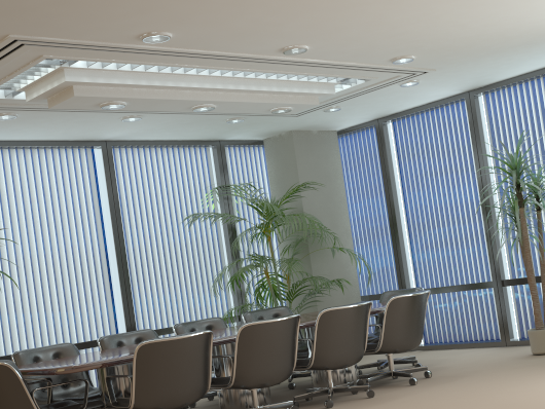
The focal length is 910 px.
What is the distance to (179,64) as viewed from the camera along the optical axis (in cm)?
769

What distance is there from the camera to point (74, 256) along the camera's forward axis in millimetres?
10449

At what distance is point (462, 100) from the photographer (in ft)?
35.3

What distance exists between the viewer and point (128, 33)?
6.64 metres

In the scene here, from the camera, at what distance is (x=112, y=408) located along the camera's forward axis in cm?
702

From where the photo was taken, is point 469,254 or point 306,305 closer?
point 469,254

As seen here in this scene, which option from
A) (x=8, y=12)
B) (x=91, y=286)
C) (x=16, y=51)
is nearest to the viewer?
(x=8, y=12)

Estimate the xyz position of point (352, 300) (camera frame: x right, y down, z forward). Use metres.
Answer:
(1.06, 1.28, 11.97)

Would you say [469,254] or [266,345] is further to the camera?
[469,254]

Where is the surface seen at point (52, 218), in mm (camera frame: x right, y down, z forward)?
(-2420, 162, 10393)

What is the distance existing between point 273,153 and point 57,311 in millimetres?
3534

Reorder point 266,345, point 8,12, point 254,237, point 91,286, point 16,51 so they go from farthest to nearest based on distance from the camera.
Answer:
point 254,237 > point 91,286 > point 266,345 > point 16,51 > point 8,12

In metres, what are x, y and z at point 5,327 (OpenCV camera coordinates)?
(-2.79, 1.30, 9.85)

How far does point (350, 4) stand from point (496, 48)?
2.52 m

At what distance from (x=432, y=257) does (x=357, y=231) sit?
137 cm

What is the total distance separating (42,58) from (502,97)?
5.47m

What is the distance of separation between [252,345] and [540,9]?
3.59 m

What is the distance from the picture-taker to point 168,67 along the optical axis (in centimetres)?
795

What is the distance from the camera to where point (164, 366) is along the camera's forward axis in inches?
264

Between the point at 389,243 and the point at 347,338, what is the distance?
13.9 feet

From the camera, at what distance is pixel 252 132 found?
11524 mm

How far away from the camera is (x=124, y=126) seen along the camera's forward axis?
1013 cm

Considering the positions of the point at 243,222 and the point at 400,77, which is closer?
the point at 400,77
